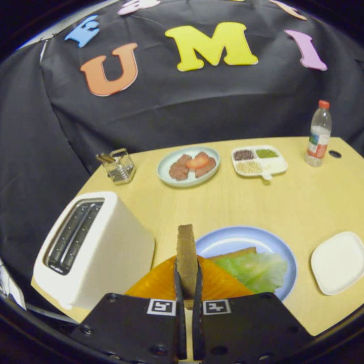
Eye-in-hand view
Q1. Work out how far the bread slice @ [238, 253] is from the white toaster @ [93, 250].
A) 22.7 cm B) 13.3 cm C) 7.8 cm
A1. A

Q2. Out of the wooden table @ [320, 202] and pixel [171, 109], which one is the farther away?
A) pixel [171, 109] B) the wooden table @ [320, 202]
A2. A

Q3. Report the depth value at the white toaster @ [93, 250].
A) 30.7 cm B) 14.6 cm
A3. B

